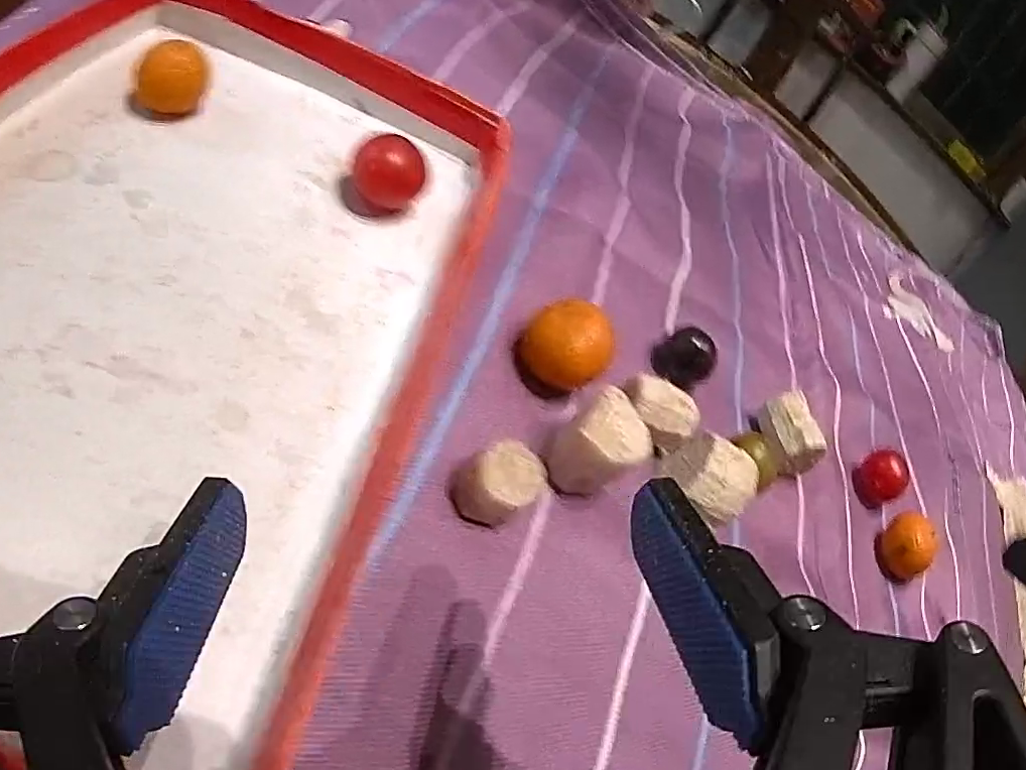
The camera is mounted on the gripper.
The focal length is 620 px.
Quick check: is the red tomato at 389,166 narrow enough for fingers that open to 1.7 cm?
No
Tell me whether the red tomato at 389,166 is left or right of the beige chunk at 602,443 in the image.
Left
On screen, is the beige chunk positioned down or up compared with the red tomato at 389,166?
Down
